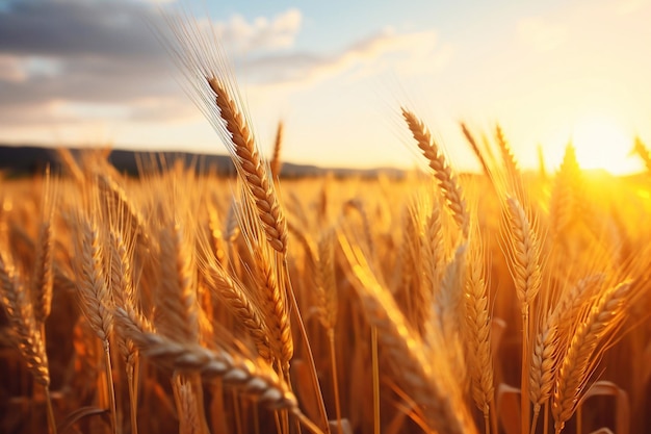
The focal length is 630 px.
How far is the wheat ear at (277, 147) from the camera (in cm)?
61.2
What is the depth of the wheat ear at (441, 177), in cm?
38.1
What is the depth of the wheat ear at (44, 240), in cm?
42.8
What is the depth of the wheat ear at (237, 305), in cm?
32.9
